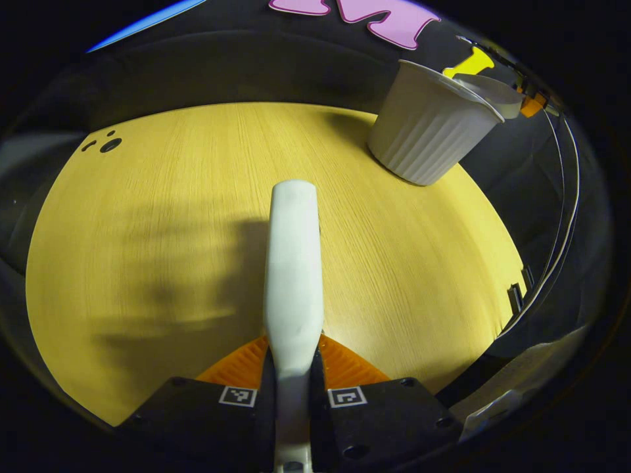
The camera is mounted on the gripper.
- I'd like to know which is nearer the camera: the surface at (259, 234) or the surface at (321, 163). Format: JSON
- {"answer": "surface at (259, 234)"}
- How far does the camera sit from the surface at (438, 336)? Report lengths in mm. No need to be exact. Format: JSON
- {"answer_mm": 228}
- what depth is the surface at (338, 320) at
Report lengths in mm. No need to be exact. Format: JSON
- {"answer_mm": 207}
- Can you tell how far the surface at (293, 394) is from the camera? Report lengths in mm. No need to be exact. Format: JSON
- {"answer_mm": 91}
